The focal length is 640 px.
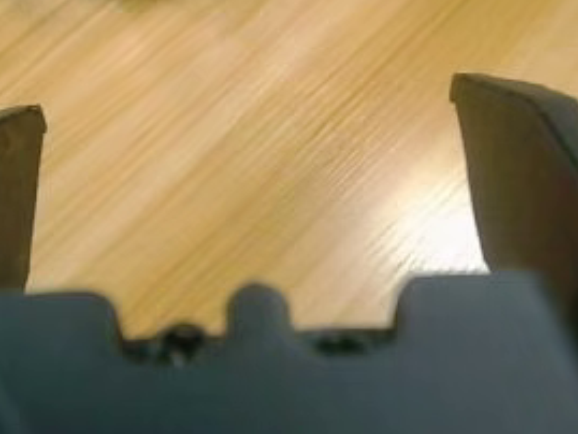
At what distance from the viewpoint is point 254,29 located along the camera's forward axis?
316 mm

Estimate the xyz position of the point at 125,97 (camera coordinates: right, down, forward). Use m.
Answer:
(-0.079, -0.058, 0.301)

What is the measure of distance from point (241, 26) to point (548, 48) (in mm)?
155

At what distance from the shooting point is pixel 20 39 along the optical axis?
30.3 centimetres

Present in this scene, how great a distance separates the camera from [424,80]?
1.036 ft

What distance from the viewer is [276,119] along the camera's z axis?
304mm

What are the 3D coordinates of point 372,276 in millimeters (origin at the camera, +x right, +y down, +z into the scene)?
(37, 26, 289)

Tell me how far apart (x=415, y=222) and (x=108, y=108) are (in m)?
0.154

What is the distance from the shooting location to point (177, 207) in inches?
11.38

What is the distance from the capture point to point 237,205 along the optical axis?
292 millimetres

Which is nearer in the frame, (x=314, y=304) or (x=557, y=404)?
(x=557, y=404)

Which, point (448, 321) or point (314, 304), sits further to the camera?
point (314, 304)

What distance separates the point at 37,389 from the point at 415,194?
10.34 inches

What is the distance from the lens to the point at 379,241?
0.962 feet

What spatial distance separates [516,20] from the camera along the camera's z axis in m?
0.329

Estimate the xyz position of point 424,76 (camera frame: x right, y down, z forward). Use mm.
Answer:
(67, -70, 317)

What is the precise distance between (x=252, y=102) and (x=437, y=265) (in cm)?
11.4

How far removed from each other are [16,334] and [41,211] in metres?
0.245

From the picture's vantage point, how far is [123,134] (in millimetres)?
295

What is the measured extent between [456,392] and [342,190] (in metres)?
0.248
